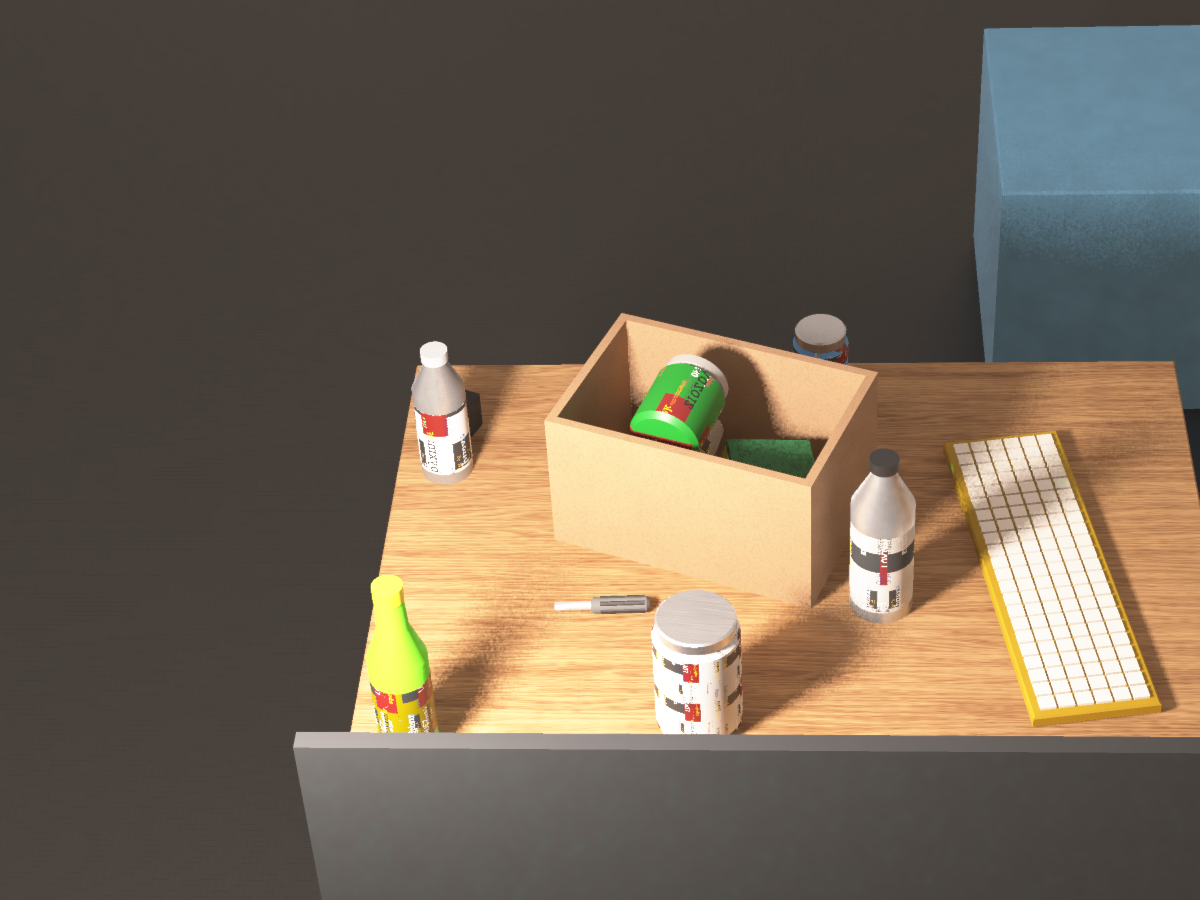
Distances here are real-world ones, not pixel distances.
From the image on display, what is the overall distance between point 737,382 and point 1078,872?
0.689 metres

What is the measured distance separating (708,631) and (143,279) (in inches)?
88.13

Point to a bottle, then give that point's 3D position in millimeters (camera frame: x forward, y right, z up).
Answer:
[441,418], at (2820, -175, 35)

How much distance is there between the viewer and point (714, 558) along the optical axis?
2.712 metres

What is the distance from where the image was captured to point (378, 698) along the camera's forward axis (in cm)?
248.5

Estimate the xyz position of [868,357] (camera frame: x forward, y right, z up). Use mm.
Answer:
(4190, 441, 152)

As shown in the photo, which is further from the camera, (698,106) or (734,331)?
(698,106)

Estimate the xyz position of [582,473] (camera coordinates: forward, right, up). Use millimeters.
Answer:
(2717, -19, -25)

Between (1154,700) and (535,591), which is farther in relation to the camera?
(535,591)

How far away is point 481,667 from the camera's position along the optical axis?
104.55 inches

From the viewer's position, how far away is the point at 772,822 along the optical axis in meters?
2.382

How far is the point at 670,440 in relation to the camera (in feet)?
8.770

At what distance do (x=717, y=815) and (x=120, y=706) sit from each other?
4.962 feet

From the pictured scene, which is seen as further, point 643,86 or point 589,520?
point 643,86

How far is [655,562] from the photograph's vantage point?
2755 mm

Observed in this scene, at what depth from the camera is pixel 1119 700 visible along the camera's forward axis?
2.550m

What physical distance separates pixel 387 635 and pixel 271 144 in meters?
2.487

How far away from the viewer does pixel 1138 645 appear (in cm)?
261.2
